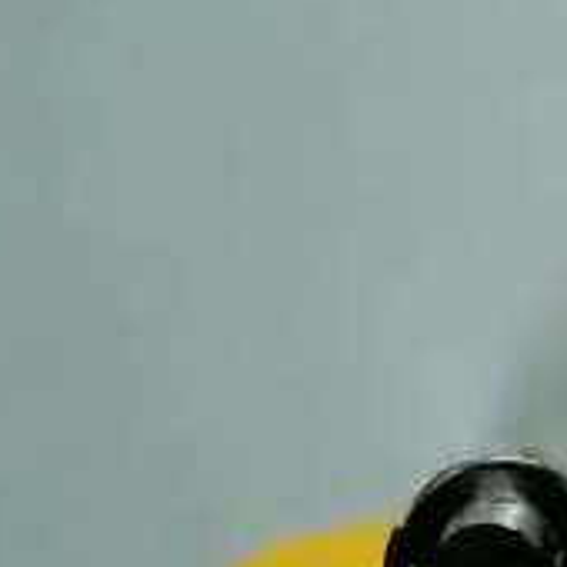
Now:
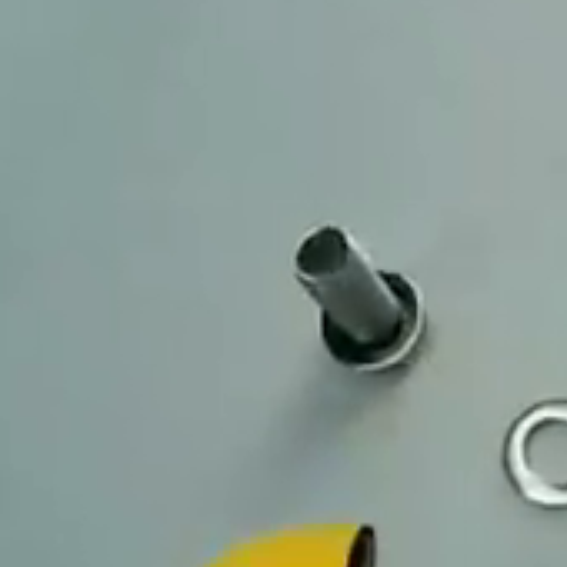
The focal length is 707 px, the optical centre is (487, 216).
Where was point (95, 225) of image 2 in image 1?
[46, 403]
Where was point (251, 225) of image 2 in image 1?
[267, 376]
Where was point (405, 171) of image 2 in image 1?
[472, 252]
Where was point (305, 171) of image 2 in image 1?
[319, 277]
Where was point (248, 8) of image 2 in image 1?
[154, 23]
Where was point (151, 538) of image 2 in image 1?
out of view
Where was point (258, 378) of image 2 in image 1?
out of view
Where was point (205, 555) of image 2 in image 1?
out of view
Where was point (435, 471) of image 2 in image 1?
out of view
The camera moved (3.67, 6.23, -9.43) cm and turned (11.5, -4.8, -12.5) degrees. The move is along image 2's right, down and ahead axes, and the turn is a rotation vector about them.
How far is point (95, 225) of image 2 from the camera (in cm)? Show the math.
Match in image 1: (46, 403)
Lens distortion: too large to triangulate
Depth ~ 27.9 cm
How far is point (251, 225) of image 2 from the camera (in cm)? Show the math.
Match in image 1: (267, 376)
Lens distortion: too large to triangulate
Depth ~ 26.7 cm
